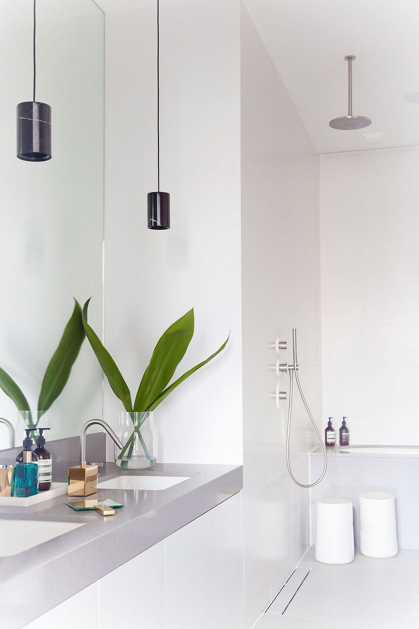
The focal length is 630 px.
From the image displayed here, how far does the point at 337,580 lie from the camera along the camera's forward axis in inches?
116

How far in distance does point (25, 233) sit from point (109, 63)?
0.98m

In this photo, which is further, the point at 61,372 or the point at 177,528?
the point at 61,372

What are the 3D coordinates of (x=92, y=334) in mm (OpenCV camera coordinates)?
(-392, 68, 2129)

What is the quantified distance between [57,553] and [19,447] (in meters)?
0.79

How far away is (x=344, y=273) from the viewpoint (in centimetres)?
413

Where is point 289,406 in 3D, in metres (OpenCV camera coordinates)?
(0.37, 0.43, 2.96)

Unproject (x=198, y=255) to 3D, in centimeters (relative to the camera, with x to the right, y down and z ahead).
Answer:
(-4, -22, 233)

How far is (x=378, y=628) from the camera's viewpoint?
2422mm

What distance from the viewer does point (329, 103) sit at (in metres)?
3.38

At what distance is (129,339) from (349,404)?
6.81ft

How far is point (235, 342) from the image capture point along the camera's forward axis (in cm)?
226

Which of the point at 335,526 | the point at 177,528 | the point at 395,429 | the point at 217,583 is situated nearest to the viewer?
the point at 177,528

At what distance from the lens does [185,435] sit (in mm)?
2297

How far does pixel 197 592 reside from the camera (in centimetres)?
177

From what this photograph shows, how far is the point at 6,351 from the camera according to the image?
1824 millimetres

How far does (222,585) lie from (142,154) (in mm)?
1572

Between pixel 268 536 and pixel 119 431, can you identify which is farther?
pixel 268 536

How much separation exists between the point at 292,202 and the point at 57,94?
1.45 meters

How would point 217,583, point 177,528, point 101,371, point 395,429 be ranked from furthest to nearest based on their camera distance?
point 395,429
point 101,371
point 217,583
point 177,528

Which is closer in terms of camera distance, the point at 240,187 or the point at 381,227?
the point at 240,187

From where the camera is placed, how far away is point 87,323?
218cm

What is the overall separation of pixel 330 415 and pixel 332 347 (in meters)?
0.44
